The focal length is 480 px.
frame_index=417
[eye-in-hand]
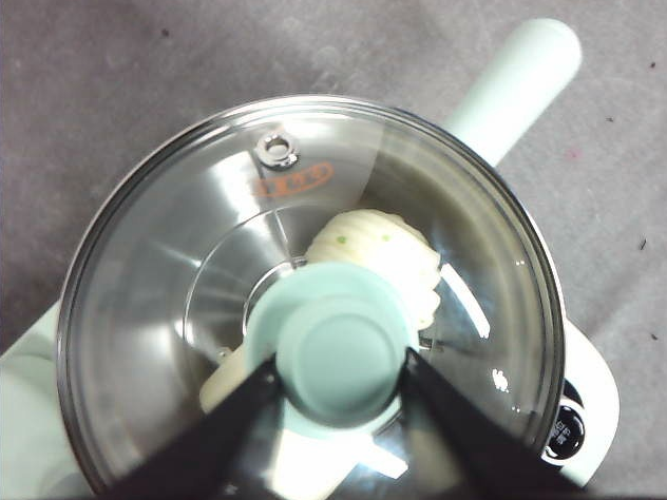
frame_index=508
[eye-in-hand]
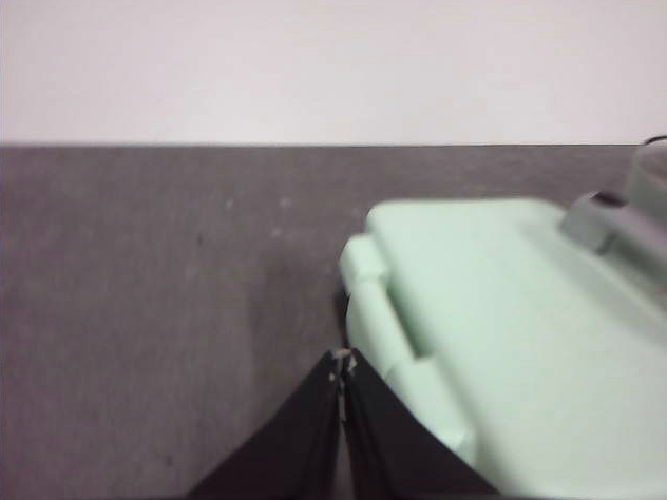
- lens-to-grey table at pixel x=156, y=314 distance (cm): 37.5
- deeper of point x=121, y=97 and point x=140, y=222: point x=121, y=97
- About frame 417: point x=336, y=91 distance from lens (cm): 30.7
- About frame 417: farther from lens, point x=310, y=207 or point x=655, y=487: point x=655, y=487
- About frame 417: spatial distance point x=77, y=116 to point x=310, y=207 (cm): 18.8
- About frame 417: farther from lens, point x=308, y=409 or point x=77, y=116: point x=77, y=116
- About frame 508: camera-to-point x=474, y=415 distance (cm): 20.8
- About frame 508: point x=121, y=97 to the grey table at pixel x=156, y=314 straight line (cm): 39.8
